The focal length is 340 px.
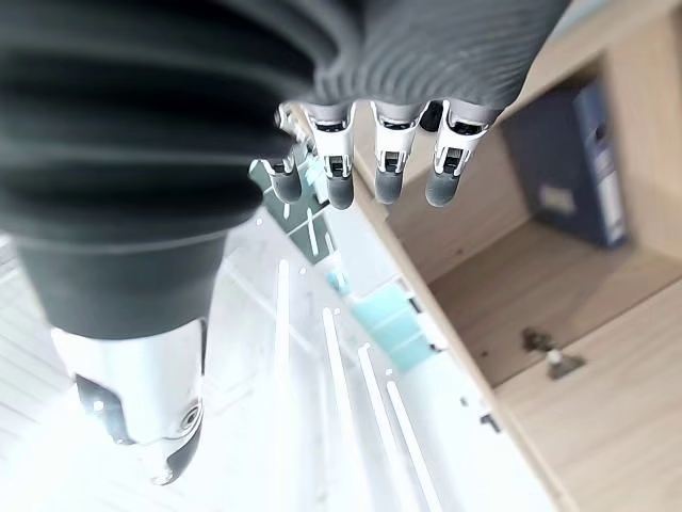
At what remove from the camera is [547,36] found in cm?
7.3

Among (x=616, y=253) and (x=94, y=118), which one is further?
(x=616, y=253)

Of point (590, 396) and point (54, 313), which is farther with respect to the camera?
point (590, 396)

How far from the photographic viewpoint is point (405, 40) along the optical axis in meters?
0.070

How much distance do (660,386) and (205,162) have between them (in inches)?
24.96

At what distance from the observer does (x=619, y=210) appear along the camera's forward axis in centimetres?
52.5

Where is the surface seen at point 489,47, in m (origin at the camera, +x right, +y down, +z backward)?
(0.034, -0.047, -0.069)

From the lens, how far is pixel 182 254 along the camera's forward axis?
0.102m

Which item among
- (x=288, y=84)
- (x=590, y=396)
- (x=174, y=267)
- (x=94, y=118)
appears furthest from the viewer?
(x=590, y=396)

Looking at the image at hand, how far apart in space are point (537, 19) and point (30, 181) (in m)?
0.113

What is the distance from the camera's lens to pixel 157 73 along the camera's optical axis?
0.197 feet

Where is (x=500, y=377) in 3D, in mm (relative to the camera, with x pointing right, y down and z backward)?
(283, 169, -539)

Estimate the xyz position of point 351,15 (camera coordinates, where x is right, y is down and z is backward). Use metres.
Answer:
(0.005, -0.049, -0.064)

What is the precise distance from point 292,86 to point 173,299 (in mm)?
75

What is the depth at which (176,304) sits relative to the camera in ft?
0.378

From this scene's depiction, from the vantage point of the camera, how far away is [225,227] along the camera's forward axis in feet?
0.333

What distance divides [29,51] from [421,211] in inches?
28.47

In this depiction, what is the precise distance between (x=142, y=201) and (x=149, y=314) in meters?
0.045

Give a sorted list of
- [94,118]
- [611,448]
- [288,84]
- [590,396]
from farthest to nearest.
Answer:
1. [590,396]
2. [611,448]
3. [288,84]
4. [94,118]

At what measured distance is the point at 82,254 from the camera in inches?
3.43

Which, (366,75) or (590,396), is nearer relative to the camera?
(366,75)

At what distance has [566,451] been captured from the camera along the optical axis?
0.449m
